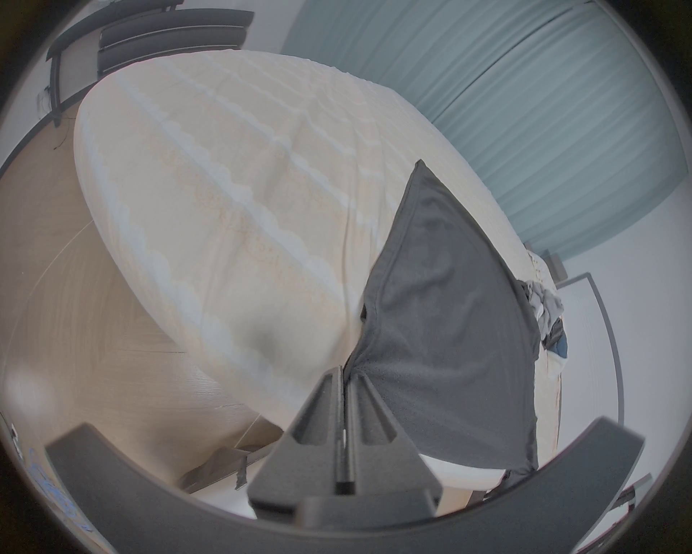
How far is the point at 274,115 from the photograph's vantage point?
0.17 metres

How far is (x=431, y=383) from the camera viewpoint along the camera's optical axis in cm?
14.2

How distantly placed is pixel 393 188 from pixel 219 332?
0.25 m

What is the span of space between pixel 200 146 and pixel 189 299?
12.9 cm

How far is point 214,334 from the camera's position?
0.302 feet

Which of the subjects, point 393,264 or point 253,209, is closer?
point 253,209

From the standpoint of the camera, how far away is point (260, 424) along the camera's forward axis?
381mm

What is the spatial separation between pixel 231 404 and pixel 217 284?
46.5cm

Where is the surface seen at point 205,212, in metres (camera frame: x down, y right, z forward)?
(-0.043, -0.093, 0.103)

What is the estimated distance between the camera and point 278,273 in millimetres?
117

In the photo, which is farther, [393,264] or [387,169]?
[387,169]

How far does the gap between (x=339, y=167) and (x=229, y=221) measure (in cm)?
13.5

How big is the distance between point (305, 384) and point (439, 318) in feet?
0.48

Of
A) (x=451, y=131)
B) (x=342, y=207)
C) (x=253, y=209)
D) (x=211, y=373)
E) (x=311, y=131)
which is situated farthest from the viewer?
(x=451, y=131)

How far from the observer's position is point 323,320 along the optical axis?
0.402ft

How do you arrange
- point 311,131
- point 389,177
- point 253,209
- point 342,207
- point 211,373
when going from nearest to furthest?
point 211,373
point 253,209
point 342,207
point 311,131
point 389,177

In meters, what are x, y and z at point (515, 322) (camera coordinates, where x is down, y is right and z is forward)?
(0.098, 0.364, 0.307)

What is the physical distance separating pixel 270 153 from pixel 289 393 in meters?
0.20

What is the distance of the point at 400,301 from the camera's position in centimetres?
15.7

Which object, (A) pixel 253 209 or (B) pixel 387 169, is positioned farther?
(B) pixel 387 169

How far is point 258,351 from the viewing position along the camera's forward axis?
0.327ft

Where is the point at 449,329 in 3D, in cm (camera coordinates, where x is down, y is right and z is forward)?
(5.6, 11.2, 18.1)

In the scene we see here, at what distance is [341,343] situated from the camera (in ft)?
0.40
